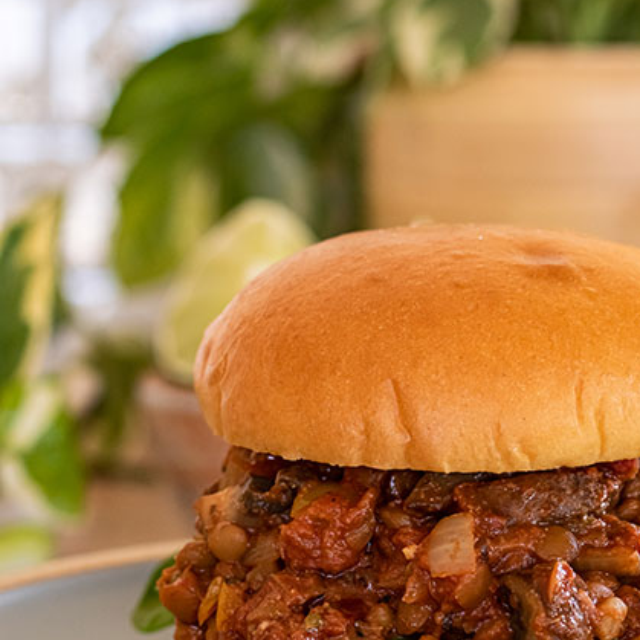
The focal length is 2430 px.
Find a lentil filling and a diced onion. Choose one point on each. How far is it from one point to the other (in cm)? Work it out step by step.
Lentil filling: pixel (434, 591), depth ~ 39.8 cm
Diced onion: pixel (451, 546), depth ~ 39.8 cm
Gap in the image plane ~ 0.8 cm
Depth gap = 39.8 - 39.8 = 0.0 cm
Distance = sqrt(gap in the image plane**2 + depth gap**2) = sqrt(0.8**2 + 0.0**2) = 0.8 cm
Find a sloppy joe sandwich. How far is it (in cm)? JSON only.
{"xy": [466, 504], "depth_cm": 40.2}
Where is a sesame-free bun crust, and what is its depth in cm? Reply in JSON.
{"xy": [484, 353], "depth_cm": 38.9}
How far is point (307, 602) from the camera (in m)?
0.404
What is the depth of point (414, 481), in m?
0.411
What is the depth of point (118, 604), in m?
0.492
